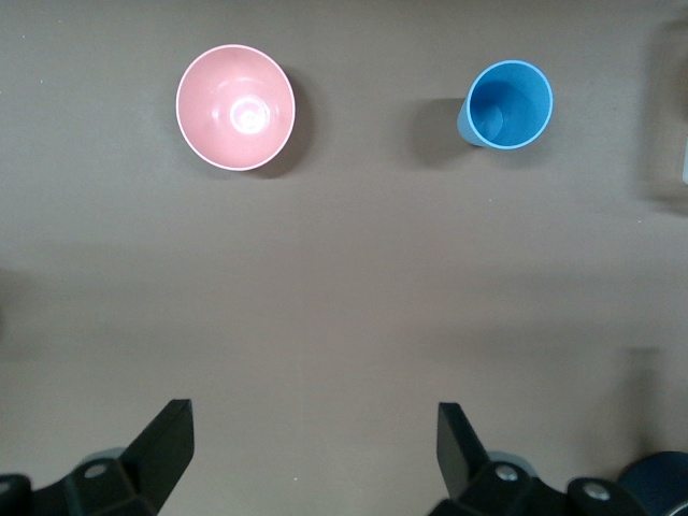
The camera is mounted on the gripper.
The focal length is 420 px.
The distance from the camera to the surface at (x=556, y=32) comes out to 18.9 inches.
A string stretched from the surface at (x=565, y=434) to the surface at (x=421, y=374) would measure 8.5 inches.
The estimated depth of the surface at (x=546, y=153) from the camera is 19.9 inches.
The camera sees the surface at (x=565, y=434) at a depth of 22.3 inches.
